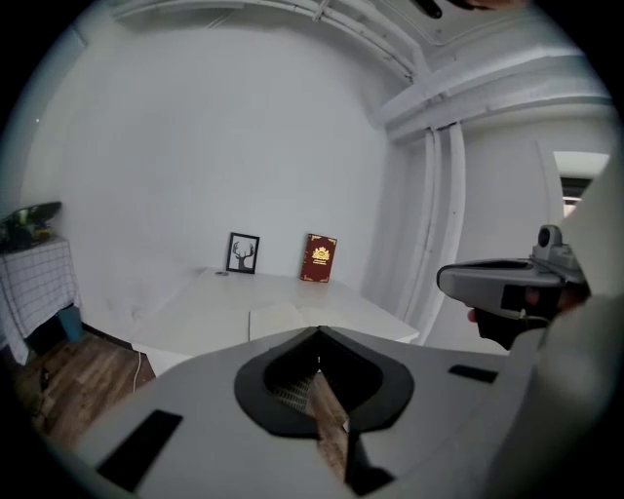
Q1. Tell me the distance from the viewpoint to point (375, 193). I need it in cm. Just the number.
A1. 99.3

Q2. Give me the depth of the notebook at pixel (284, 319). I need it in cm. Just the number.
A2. 38.4

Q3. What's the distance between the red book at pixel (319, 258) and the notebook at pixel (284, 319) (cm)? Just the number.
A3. 50.9

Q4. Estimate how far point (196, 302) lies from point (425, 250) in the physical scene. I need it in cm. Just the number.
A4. 110.3

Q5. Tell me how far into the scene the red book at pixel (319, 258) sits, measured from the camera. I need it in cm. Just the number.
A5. 85.9

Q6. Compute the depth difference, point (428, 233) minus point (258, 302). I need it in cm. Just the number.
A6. 29.6

